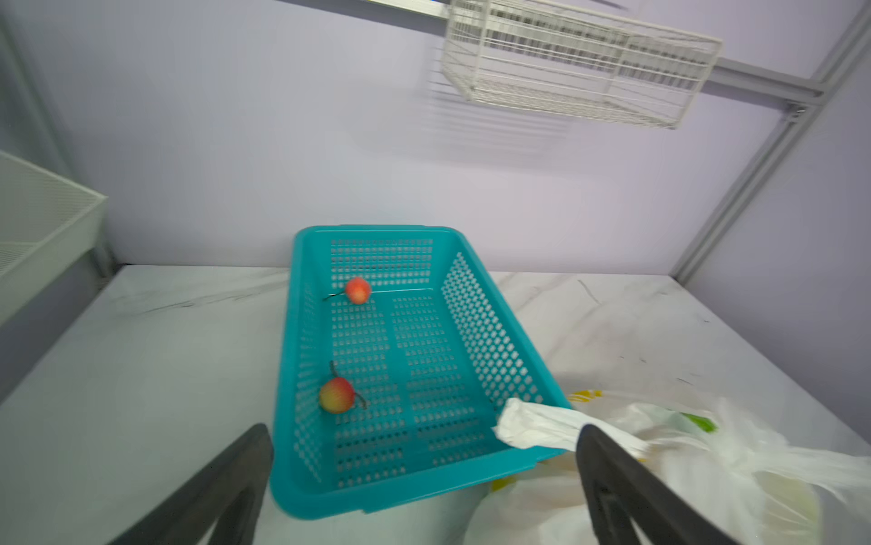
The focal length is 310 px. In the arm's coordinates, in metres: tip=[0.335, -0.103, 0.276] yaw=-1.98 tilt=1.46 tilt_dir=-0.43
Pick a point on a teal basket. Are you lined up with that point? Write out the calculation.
Teal basket: pixel (433, 353)
Spot straight below the gripper: below the picture
Offset right in the picture ≈ 0.054 m
Offset up in the picture ≈ 0.260 m
Picture right, in the arm's axes = (cos(yaw), sin(yaw)) = (cos(-1.98), sin(-1.98)) = (-0.398, -0.917)
Picture up, in the arm's axes = (-sin(yaw), cos(yaw)) = (0.917, -0.398)
Move = offset right * picture right + offset up * picture up = 0.054 * (-0.398, -0.917) + 0.260 * (0.917, -0.398) = (0.217, -0.153) m
Target = tip + move = (0.335, -0.103) + (0.217, -0.153) = (0.552, -0.256) m
Length of the move = sqrt(0.217^2 + (-0.153)^2) = 0.266 m
Lined up (within 0.02 m)? 0.266 >= 0.02, so no
